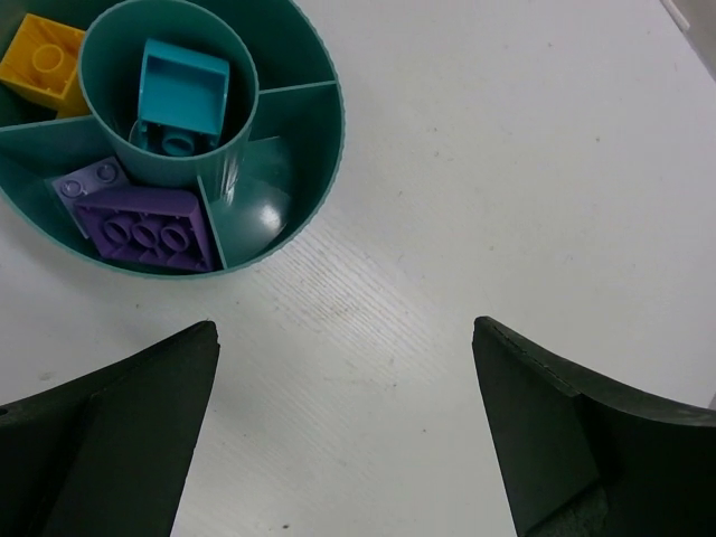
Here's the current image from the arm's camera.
- If the end effector travels 8.9 centimetres straight along where it's pointed, does it stop short of the purple brick at (140, 224)?
- no
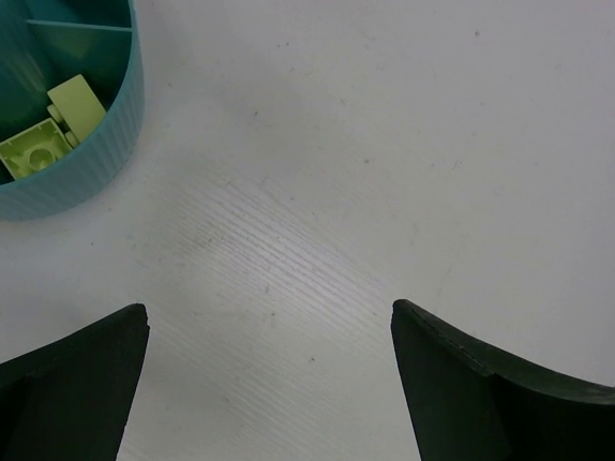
- If the end effector travels 23 centimetres straight along where it's pointed, does it stop short of the teal dish at (35, 42)?
- no
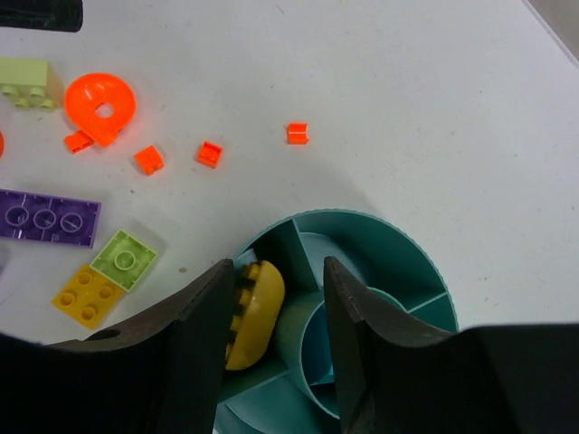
- If the end effector travels 40 centimetres straight along where it's pointed, does it stop short of the orange disc at (91, 92)?
- no
